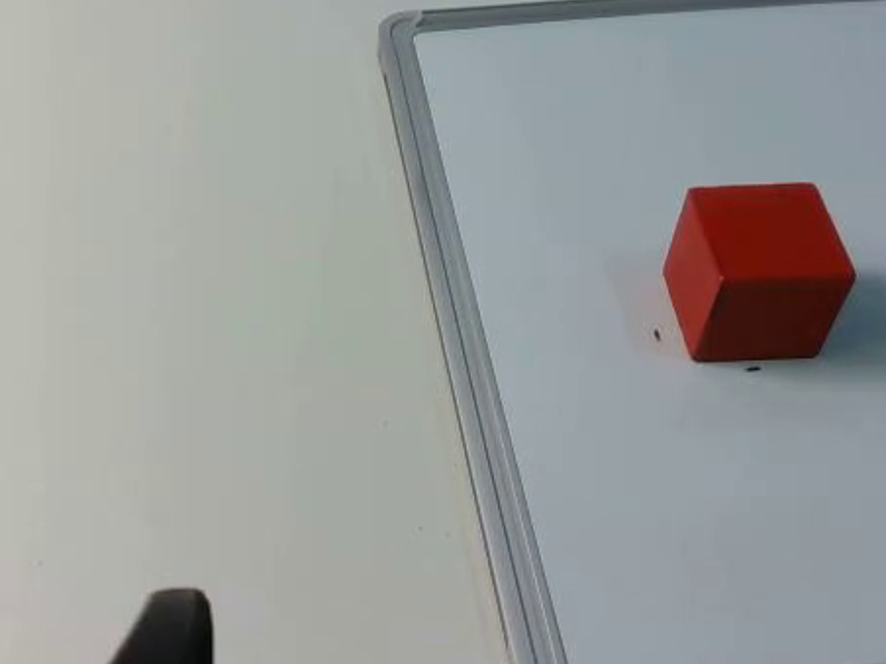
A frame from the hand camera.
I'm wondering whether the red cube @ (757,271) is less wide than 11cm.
yes
